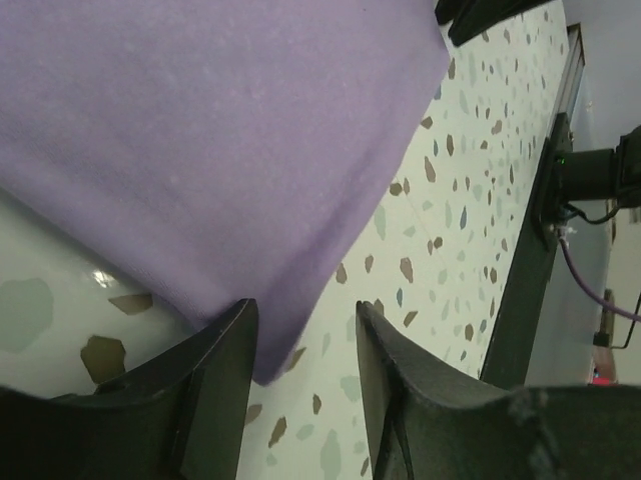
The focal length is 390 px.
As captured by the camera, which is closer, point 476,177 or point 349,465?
point 349,465

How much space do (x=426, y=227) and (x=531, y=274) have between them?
9.93 inches

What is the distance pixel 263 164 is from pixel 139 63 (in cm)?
5.4

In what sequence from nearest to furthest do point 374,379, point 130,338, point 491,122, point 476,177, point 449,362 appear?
point 374,379 < point 130,338 < point 449,362 < point 476,177 < point 491,122

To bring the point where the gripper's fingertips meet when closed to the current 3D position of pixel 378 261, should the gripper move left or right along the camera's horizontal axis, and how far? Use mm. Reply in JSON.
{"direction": "right", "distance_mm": 38}

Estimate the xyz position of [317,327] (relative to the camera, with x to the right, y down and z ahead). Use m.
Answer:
(-0.004, 0.041, 0.189)

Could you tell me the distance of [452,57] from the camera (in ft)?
0.95

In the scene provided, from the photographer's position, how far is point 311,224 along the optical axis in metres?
0.18

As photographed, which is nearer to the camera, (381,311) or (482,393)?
(482,393)

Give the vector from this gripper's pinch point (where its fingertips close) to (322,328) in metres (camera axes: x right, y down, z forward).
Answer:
(0.006, 0.017, 0.043)

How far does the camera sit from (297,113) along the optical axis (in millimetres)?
168

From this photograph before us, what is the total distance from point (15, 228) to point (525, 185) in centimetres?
46.0

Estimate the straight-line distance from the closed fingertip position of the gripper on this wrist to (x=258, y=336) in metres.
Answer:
0.03

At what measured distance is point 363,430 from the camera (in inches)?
8.63

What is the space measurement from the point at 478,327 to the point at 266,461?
238 mm

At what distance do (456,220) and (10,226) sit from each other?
0.27 metres

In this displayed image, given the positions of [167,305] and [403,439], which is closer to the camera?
[403,439]

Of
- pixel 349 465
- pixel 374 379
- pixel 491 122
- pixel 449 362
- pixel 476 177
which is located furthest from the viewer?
pixel 491 122

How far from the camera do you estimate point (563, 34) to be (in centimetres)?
55.7

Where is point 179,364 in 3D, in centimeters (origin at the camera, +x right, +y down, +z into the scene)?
(-3.2, 2.7, 8.5)

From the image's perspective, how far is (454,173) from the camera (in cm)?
29.8

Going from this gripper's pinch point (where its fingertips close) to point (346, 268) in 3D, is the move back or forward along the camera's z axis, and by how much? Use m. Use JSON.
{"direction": "forward", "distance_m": 0.056}

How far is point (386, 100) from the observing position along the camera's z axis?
213 millimetres

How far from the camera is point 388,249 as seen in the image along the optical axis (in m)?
0.23

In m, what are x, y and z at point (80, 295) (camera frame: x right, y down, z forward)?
(-0.072, 0.015, 0.113)

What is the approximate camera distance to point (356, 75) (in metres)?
0.20

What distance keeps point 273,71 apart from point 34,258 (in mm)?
108
